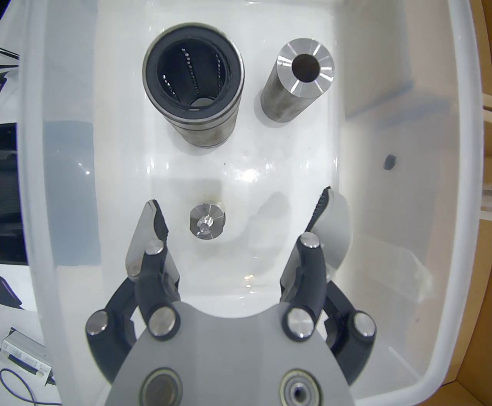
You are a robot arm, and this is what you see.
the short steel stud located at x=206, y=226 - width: 2.4 cm.
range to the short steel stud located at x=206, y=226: 11.9 cm.
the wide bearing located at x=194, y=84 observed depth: 13.1 cm.
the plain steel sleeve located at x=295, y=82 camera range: 11.2 cm.
